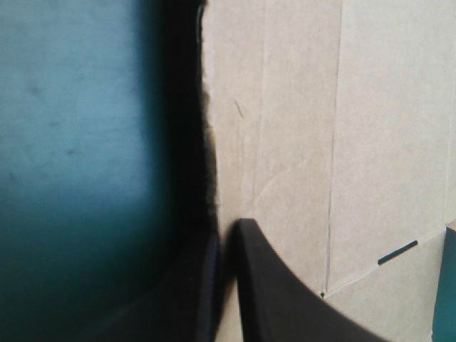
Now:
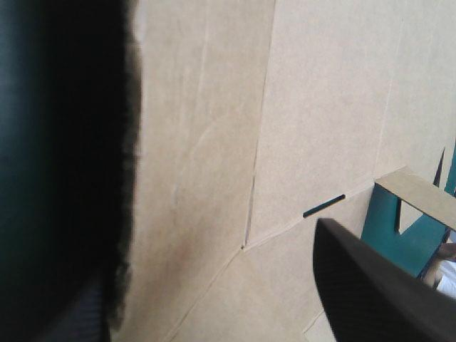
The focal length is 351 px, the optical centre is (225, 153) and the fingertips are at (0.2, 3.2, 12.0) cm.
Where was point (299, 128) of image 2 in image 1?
[367, 178]
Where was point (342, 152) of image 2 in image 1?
[410, 198]
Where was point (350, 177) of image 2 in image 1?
[421, 223]
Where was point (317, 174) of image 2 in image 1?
[388, 220]
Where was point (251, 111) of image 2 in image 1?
[317, 165]
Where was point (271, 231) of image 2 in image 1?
[349, 279]
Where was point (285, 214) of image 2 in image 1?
[361, 262]
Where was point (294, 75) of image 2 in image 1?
[358, 130]
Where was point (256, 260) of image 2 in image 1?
[337, 307]
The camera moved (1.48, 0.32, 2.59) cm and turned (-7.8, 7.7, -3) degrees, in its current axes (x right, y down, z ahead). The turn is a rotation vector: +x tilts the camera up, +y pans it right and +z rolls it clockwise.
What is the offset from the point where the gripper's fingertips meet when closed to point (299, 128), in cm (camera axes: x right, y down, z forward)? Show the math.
Same point in image 1: (367, 178)
Lens distortion: small
Without the rotation = (367, 178) rotated by (7.8, -7.7, 3) degrees = (314, 136)
Shift in x = 314 - 299 = 15 px
Pixels from centre = 314 - 225 = 89 px
Depth = (focal length * move right - pixels from centre * move ahead) / shift = (351 * 1.48 - 89 * 2.59) / 15 = (519.48 - 230.51) / 15 = 288.97 / 15 = 19.3 cm
Right of the camera = (x - centre x) * depth / focal length = (299 - 225) * 19.3 / 351 = 4.1 cm
Down from the camera = (y - centre y) * depth / focal length = (128 - 153) * 19.3 / 351 = -1.4 cm
Offset = (right, down, depth) - fingertips = (4.1, -1.4, 19.3) - (0.2, 3.2, 12.0) = (3.9, -4.6, 7.3) cm
Is that point where the fingertips would close? no
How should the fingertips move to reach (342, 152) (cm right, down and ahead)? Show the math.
Same point in image 1: (410, 198)
Lens distortion: small
Without the rotation = (410, 198) rotated by (7.8, -7.7, 3) degrees = (351, 157)
Shift in x = 351 - 342 = 9 px, too small to triangulate
Estimated depth ~ 25.1 cm
Right of the camera = (x - centre x) * depth / focal length = (342 - 225) * 25.1 / 351 = 8.4 cm
Down from the camera = (y - centre y) * depth / focal length = (152 - 153) * 25.1 / 351 = -0.1 cm
Offset = (right, down, depth) - fingertips = (8.4, -0.1, 25.1) - (0.2, 3.2, 12.0) = (8.2, -3.3, 13.1) cm
Is that point where the fingertips would close? no
